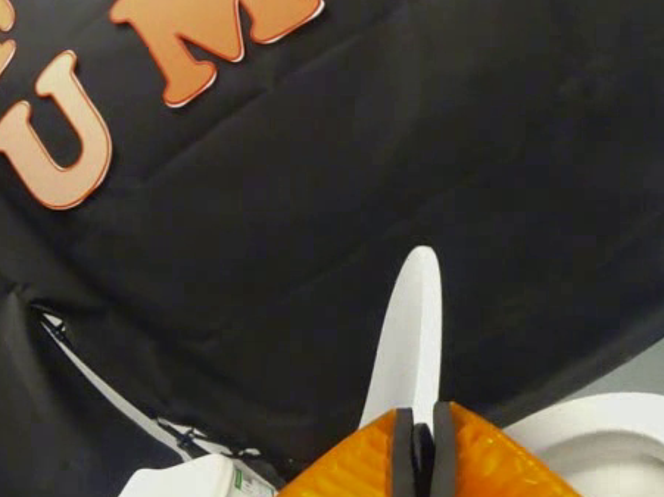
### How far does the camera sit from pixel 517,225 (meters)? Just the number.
1.008

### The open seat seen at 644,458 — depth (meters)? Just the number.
0.434

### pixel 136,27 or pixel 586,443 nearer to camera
pixel 586,443

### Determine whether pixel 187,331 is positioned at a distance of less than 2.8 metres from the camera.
yep

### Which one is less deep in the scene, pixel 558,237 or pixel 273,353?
pixel 558,237

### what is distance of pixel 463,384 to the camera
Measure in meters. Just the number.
1.192

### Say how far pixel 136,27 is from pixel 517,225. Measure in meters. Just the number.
1.018

